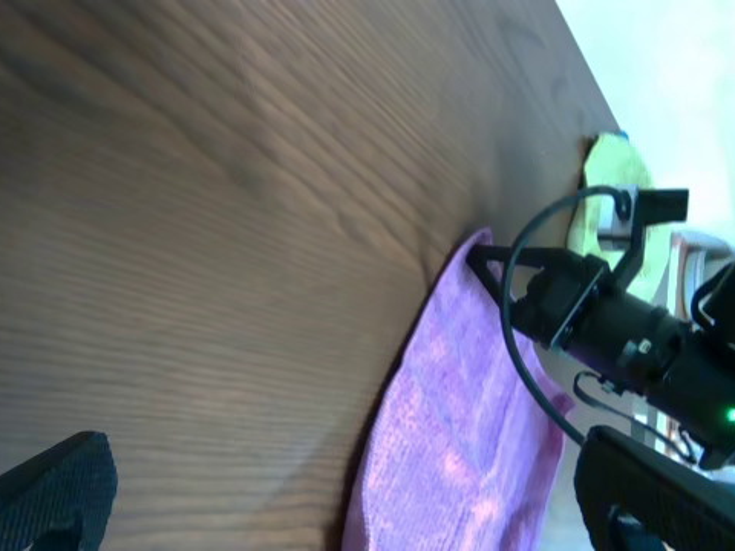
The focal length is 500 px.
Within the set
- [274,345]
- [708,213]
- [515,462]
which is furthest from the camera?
[708,213]

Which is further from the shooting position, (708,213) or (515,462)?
(708,213)

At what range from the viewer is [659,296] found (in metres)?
1.181

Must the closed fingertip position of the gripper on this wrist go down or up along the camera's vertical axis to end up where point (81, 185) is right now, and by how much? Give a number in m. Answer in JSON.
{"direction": "up", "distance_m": 0.067}

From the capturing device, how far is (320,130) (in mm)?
276

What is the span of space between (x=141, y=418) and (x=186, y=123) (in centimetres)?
12.7

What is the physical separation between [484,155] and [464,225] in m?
0.070

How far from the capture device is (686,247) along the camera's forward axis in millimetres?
1254

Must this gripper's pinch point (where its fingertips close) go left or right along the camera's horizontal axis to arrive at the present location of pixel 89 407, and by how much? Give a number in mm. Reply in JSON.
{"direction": "left", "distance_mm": 100}

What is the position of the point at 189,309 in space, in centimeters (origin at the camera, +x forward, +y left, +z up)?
(21.6, 8.0, -1.5)

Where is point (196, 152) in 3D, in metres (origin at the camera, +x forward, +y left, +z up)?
(0.216, 0.076, 0.055)

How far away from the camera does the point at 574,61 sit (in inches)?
24.00

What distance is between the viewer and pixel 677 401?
30.1 centimetres

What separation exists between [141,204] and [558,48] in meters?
0.528

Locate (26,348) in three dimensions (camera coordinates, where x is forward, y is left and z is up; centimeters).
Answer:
(16.6, 12.0, -2.6)

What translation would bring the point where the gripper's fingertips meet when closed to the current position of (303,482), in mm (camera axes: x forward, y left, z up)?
(182, 29, -83)

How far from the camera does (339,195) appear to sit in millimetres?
290

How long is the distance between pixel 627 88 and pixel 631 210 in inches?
18.42

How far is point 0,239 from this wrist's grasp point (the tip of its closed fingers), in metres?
0.141

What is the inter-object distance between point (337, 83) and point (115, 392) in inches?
7.91

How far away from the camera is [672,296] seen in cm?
120.9

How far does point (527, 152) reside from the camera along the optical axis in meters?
0.506

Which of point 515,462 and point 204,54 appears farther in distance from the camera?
point 515,462

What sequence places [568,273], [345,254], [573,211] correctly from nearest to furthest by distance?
[345,254] < [568,273] < [573,211]

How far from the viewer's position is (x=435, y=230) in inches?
14.72

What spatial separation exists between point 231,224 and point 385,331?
0.138 m

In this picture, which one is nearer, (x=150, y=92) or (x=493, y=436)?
(x=150, y=92)
